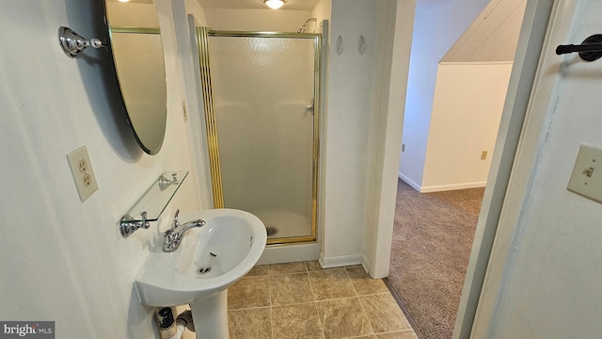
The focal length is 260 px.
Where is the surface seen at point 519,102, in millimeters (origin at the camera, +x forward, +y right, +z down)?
(869, 723, -222)

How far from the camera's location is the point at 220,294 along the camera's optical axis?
3.96 ft

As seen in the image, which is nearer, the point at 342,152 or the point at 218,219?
the point at 218,219

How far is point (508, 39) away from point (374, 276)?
2708mm

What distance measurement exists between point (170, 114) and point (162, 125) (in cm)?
28

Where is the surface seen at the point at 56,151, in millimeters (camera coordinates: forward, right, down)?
(572, -531, -40)

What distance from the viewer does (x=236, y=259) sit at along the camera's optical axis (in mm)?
1257

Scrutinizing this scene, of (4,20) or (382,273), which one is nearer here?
(4,20)

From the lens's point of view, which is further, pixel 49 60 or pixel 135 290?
pixel 135 290

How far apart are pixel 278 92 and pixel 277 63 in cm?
20

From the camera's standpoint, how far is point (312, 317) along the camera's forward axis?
5.73 feet

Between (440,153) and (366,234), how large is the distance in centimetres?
190

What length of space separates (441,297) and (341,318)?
76 centimetres

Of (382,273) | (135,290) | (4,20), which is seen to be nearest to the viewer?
(4,20)

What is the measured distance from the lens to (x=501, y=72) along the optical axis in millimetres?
3117

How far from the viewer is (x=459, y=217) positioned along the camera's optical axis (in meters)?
2.97

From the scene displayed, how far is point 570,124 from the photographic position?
0.72 m

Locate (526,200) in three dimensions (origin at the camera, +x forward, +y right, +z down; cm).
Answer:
(84, 72, 10)

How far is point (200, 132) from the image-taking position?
193 cm

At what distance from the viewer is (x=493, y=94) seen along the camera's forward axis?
321cm

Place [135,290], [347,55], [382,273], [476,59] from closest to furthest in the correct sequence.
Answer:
[135,290], [347,55], [382,273], [476,59]

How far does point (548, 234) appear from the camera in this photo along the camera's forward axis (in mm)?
784

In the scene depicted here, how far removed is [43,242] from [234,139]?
156 centimetres
